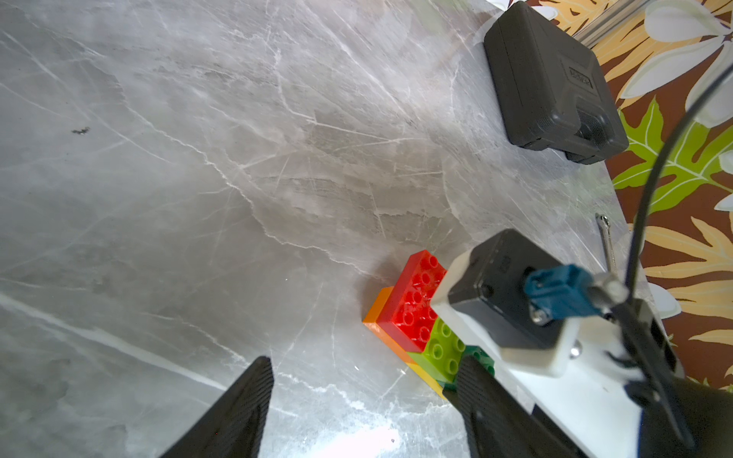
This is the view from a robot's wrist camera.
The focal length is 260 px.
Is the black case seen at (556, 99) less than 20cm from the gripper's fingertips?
nope

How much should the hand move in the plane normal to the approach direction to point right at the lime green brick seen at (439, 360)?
right 51mm / down 69mm

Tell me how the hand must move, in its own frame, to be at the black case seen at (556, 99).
right 241mm / up 76mm / forward 294mm

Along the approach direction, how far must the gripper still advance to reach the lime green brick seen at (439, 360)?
57mm

